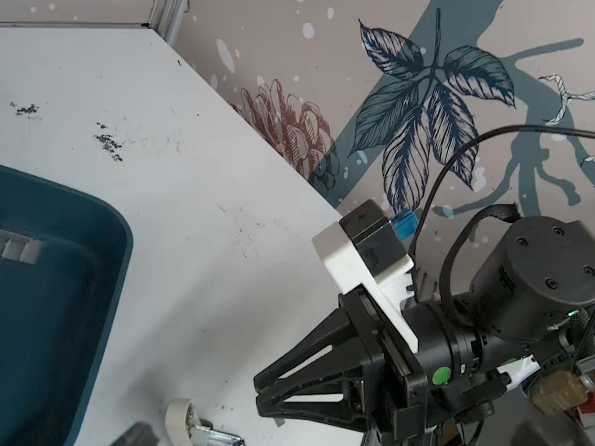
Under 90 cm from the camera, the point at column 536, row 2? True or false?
True.
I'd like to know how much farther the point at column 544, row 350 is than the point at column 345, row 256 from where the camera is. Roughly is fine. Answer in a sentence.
The point at column 544, row 350 sits deeper in the scene than the point at column 345, row 256, by 5 cm.
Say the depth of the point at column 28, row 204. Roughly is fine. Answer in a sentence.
Looking through the camera, the point at column 28, row 204 is about 37 cm away.
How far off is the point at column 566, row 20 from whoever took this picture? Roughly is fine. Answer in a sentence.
The point at column 566, row 20 appears at a camera distance of 48 cm.
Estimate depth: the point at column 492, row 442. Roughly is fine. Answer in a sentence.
The distance from the camera to the point at column 492, row 442 is 54 cm.
